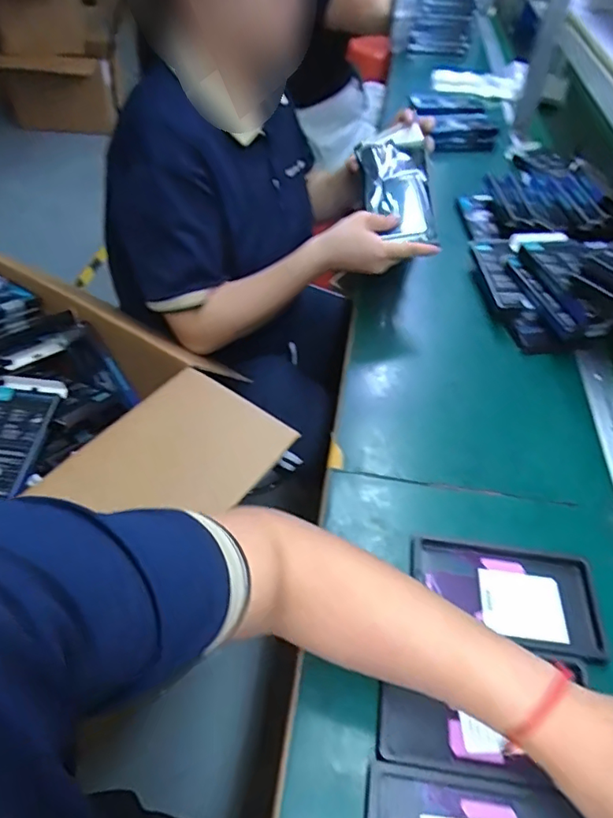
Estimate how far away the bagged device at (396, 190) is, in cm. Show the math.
Edge pixels: (389, 128), (401, 242)
Actual span ≈ 15.7 cm
Span in pixels = √((401 − 389)² + (242 − 128)²) = 115 px
Focal length ≈ 530 px
Distance from the camera = focal length × actual span ÷ span in pixels = 530 × 15.7 ÷ 115 = 72.4 cm
